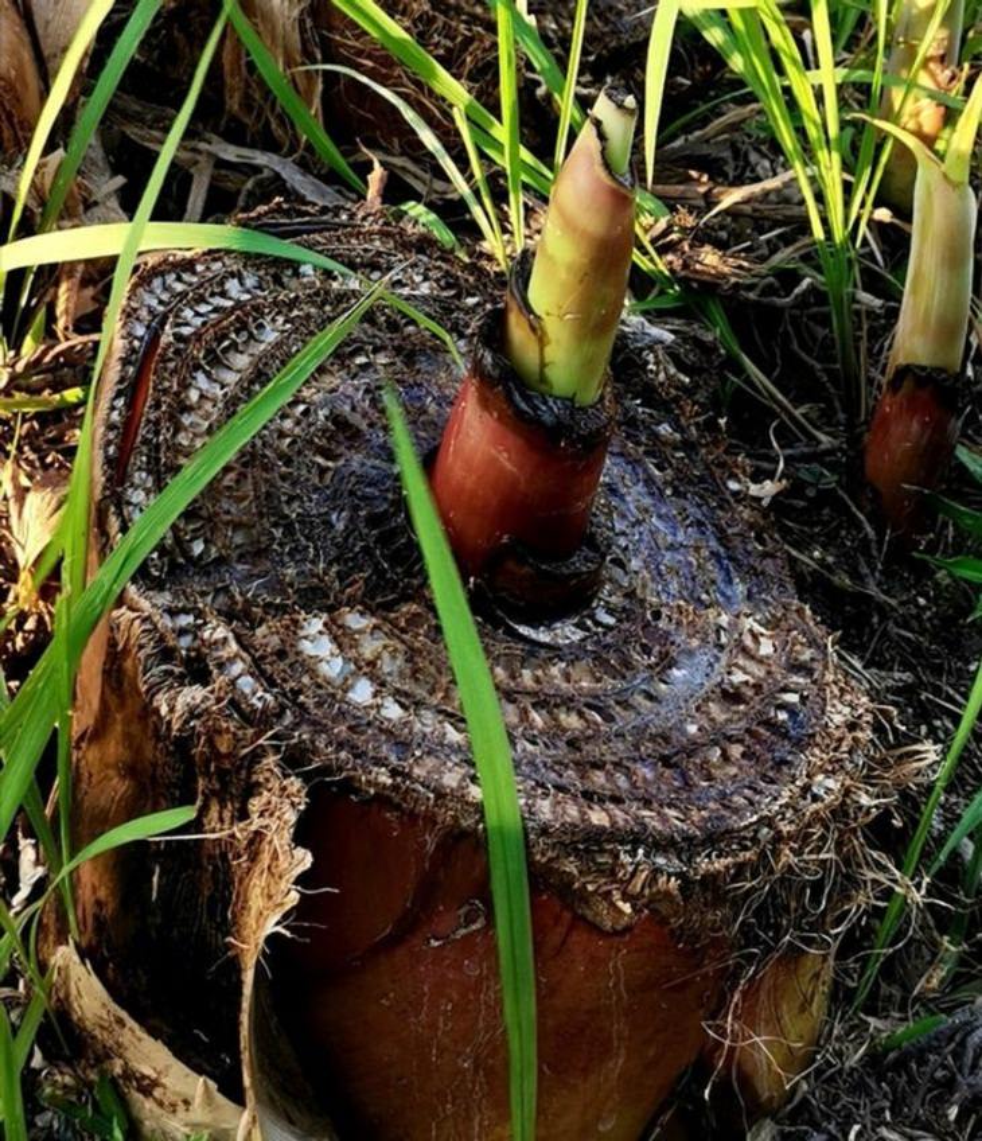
**Distance from camera: which is greater, the long narrow leaf at 427,143 or point 736,733? Return JSON.**
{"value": "long narrow leaf at 427,143"}

**How far is point 934,670 from me, looking through this camera, in meters? Return JSON.**
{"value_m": 0.759}

**Could you estimate how far point 143,947 is from the camera, in meters? Return JSON.**
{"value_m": 0.608}

**Point 934,670 to the long narrow leaf at 427,143, how far, in meters? Return JSON.**
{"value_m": 0.233}

**distance camera point 482,491
Use meters. Return JSON.**
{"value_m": 0.605}

**how far between point 143,947 and point 482,491
Use meters. Return JSON.**
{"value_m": 0.145}

